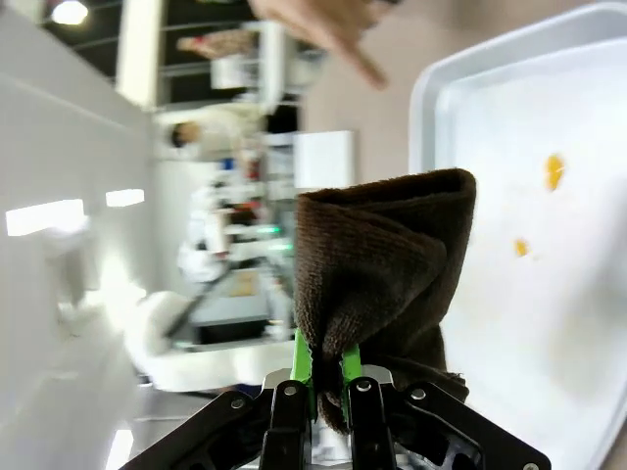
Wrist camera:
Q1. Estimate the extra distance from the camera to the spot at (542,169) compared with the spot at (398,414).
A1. The spot at (542,169) is farther by 138 mm.

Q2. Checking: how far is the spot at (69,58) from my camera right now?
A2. It's about 2324 mm away.

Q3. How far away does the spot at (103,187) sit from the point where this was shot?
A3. The camera is 3327 mm from the spot at (103,187).

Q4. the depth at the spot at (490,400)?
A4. Roughly 301 mm.

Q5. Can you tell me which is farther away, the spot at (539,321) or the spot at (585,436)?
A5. The spot at (539,321) is deeper.

